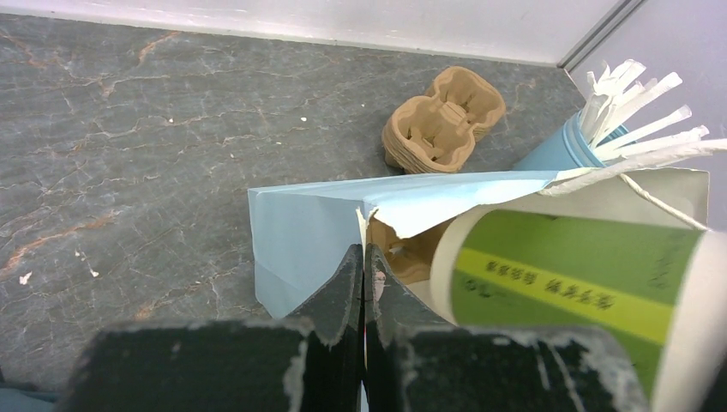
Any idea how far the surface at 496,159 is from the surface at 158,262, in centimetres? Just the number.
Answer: 49.2
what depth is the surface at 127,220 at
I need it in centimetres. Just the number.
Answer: 35.9
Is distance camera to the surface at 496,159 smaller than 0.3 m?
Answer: No
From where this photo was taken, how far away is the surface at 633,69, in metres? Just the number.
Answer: 0.422
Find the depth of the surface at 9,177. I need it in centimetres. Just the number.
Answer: 34.0
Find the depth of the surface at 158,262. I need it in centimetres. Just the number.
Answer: 35.1
